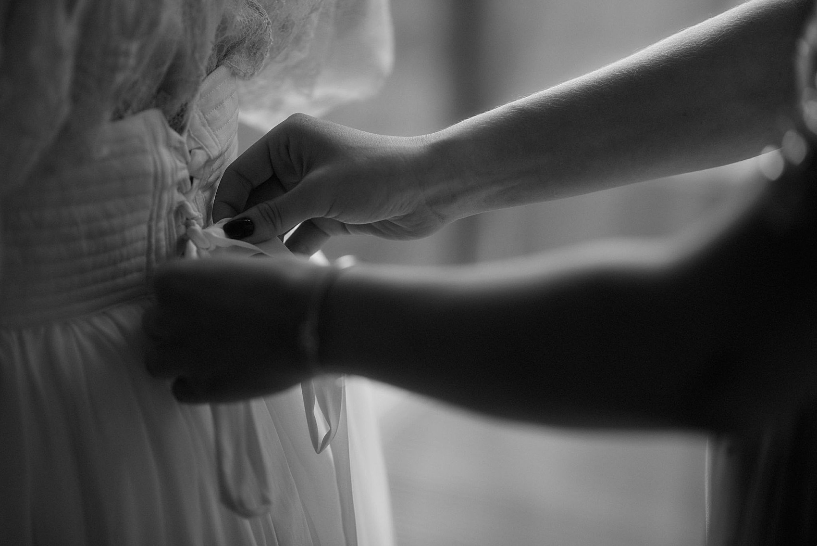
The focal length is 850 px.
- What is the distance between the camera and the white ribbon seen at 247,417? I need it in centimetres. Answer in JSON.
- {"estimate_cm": 53.7}
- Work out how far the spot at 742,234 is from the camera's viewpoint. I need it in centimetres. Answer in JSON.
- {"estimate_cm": 39.1}
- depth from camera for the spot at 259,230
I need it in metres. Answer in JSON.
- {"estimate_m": 0.592}
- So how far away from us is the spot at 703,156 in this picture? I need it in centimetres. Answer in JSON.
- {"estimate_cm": 69.5}
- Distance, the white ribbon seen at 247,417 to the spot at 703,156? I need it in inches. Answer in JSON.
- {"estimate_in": 16.6}
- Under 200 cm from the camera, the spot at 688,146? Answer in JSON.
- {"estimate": true}
